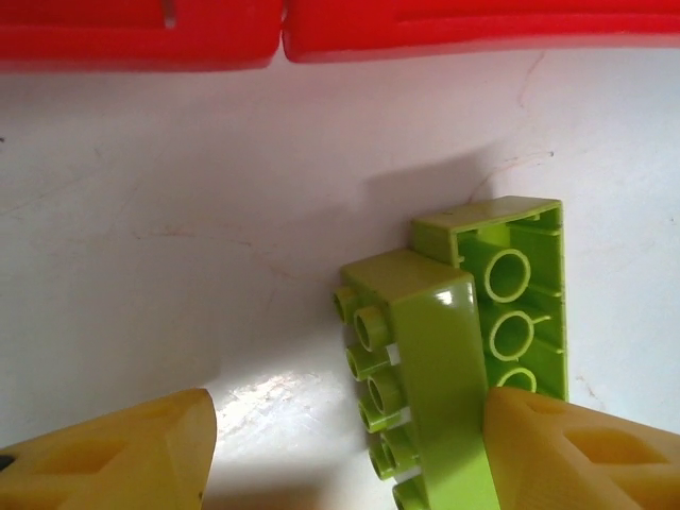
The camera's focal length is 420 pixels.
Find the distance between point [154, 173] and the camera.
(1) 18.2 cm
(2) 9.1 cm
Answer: 2
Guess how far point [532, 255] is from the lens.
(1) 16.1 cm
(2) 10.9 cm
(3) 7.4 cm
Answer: 2
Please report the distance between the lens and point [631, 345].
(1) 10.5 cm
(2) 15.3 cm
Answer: 2
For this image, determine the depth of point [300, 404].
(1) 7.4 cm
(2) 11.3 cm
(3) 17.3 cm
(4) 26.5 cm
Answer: 2
